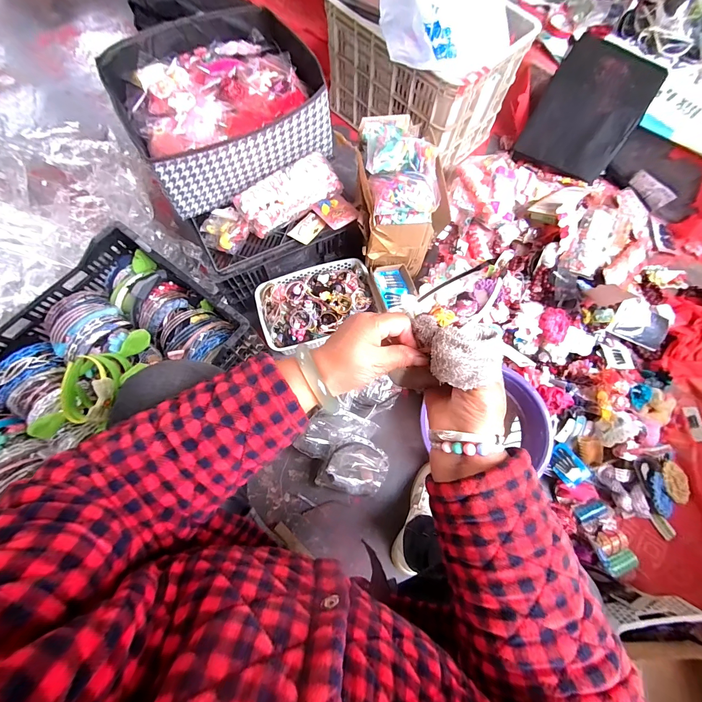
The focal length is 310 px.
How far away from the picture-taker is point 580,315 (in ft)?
2.88

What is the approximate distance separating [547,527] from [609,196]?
48.30 inches

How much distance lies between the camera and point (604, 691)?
214 millimetres

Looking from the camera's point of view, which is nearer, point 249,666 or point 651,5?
point 249,666

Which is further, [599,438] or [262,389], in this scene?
[599,438]

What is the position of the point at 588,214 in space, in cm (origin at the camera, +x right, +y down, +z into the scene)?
(70.1, -40.5, 93.0)

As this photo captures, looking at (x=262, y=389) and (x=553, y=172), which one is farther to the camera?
(x=553, y=172)

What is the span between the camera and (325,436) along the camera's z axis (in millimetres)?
713

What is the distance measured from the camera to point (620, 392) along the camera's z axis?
2.548 feet

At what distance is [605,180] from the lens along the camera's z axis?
3.410 feet

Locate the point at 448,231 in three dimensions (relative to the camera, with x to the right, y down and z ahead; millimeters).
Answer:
(307, -374, 984)

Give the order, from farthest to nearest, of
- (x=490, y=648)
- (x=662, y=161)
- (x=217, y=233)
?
(x=662, y=161)
(x=217, y=233)
(x=490, y=648)

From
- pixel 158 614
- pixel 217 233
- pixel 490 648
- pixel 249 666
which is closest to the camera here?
pixel 249 666

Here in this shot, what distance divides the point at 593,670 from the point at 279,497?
2.102 feet

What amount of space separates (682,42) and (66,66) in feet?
7.09

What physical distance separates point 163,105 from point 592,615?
3.222 feet

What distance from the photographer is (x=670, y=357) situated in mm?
871

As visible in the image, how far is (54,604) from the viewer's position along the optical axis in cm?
16.8

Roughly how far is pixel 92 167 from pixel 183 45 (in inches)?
17.47

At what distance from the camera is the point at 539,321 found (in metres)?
0.84

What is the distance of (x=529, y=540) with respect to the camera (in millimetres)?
236

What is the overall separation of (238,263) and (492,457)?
0.67 metres

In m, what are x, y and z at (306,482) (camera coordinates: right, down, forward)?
(-0.108, 0.318, 0.757)
